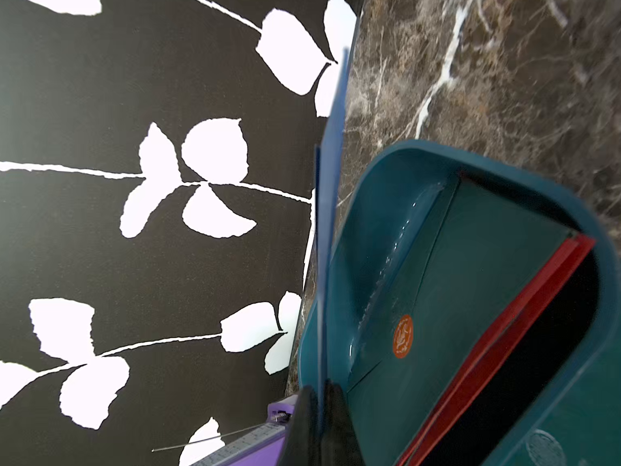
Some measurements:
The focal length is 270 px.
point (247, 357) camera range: 0.430 meters
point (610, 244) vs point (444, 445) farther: point (444, 445)
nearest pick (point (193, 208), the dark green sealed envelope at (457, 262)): the dark green sealed envelope at (457, 262)
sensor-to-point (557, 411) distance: 0.154 meters
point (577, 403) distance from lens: 0.147 meters
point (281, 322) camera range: 0.446 meters
